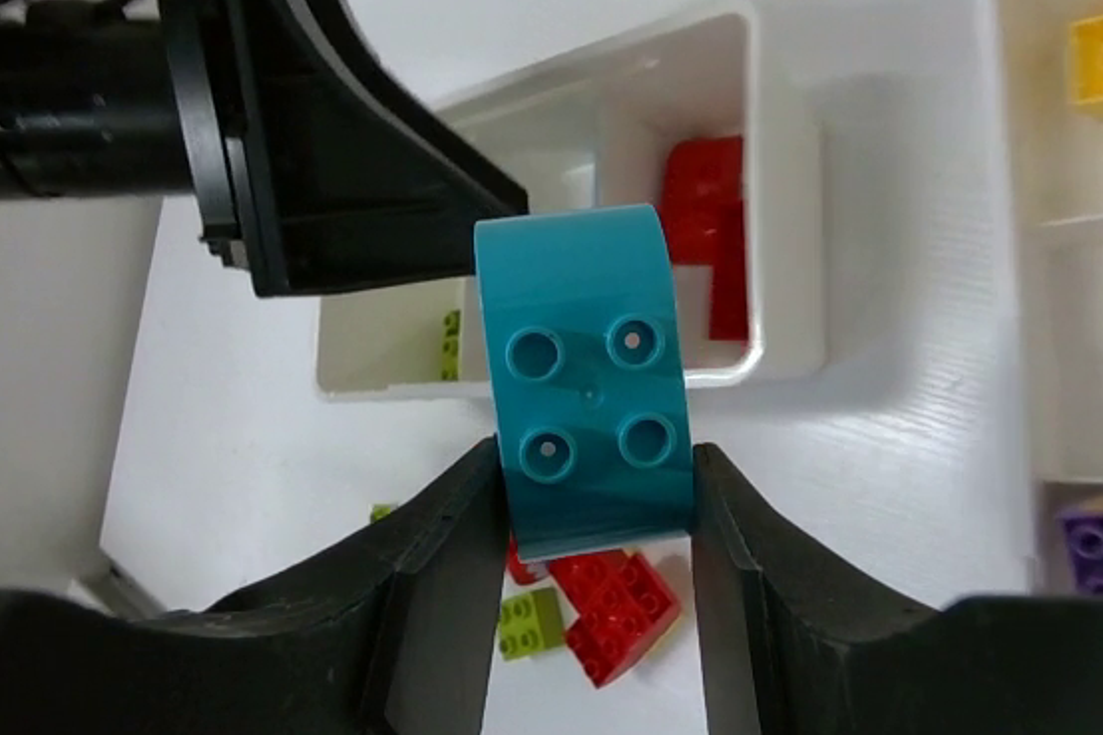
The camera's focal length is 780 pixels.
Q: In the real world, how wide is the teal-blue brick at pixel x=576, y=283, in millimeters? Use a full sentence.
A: The real width of the teal-blue brick at pixel x=576, y=283 is roughly 30 millimeters.
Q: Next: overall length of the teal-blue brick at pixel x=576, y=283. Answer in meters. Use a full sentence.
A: The span of the teal-blue brick at pixel x=576, y=283 along its longest direction is 0.06 meters.
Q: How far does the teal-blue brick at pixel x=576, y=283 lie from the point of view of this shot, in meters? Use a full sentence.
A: The z-distance from the camera to the teal-blue brick at pixel x=576, y=283 is 0.13 meters.
